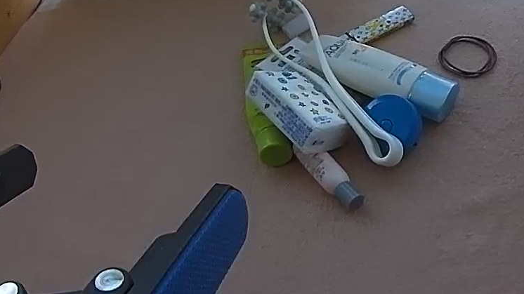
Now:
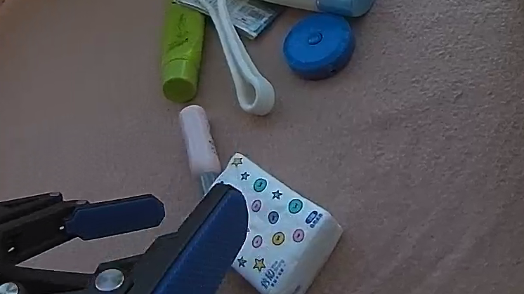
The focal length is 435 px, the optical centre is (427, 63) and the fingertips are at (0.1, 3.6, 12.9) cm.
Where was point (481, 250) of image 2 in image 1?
out of view
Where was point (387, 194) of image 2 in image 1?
[480, 268]
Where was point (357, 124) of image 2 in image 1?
[449, 210]
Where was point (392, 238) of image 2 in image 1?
out of view
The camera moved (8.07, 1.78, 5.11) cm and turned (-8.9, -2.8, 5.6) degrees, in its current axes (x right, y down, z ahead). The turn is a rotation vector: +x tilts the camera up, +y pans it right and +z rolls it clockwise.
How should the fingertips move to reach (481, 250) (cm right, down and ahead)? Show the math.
In image 1: out of view, so can't triangulate
Depth by eye: about 20.4 cm
Right of the camera: about 2.7 cm
Down from the camera: about 9.5 cm
Offset = (right, down, depth) - fingertips = (2.7, 9.5, 20.4) - (0.1, 3.6, 12.9) = (2.6, 5.9, 7.5) cm
Would closing now pinch that exact spot? no
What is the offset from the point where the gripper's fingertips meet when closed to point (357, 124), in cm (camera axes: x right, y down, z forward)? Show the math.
In image 1: (449, 210)
Lens distortion: small
With the camera's turn undone = (449, 210) rotated by (8.9, 2.8, -5.6) degrees = (480, 135)
Shift in x = 480 - 357 = 123 px
Pixels from centre = 480 - 427 = 53 px
Depth = (focal length * move right - pixels from centre * move ahead) / shift = (435 * 8.07 - 53 * 5.11) / 123 = (3510.45 - 270.83) / 123 = 3239.62 / 123 = 26.3 cm
Right of the camera = (x - centre x) * depth / focal length = (357 - 427) * 26.3 / 435 = -4.2 cm
Down from the camera = (y - centre y) * depth / focal length = (124 - 63) * 26.3 / 435 = 3.7 cm
Offset = (right, down, depth) - fingertips = (-4.2, 3.7, 26.3) - (0.1, 3.6, 12.9) = (-4.3, 0.1, 13.4) cm
Would closing now pinch that exact spot? no
